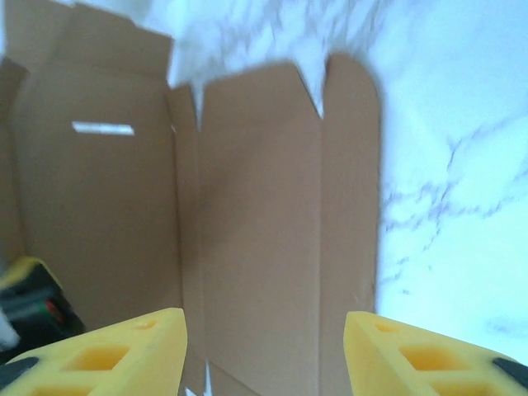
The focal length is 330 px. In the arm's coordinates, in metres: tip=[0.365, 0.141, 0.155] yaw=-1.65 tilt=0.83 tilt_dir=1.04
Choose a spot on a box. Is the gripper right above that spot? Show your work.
Box: at (264, 231)
Where the gripper would land: (437, 242)
Error right in the image ≈ -0.147 m
Error up in the image ≈ -0.015 m, after correcting for the viewing angle (in raw pixels, the point is above the landing spot)
Image right, in the arm's axes = (cos(yaw), sin(yaw)) = (cos(-1.65), sin(-1.65)) = (-0.079, -0.997)
Image up, in the arm's axes = (-sin(yaw), cos(yaw)) = (0.997, -0.079)
Move = error right × image right + error up × image up = -0.147 × (-0.079, -0.997) + (-0.015) × (0.997, -0.079) = (-0.003, 0.148) m
Goal = tip + move = (0.365, 0.141) + (-0.003, 0.148) = (0.362, 0.289) m
Length of the move = √((-0.003)² + 0.148²) = 0.148 m
Lined up (within 0.02 m)? 0.148 ≥ 0.02, so no
